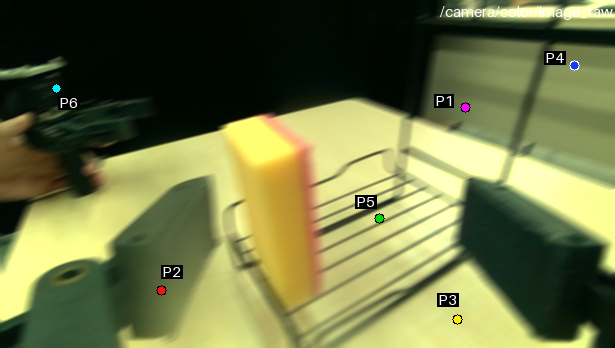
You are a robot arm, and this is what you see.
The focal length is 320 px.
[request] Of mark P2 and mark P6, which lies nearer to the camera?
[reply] Going with mark P2.
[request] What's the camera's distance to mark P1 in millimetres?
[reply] The camera is 1420 millimeters from mark P1.
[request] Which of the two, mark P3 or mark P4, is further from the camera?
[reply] Mark P4, by depth.
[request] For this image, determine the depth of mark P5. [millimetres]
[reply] Looks like 335 millimeters.
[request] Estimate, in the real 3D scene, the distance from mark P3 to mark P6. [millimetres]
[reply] Approximately 471 millimeters.
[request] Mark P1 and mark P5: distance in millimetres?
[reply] Around 1304 millimeters.
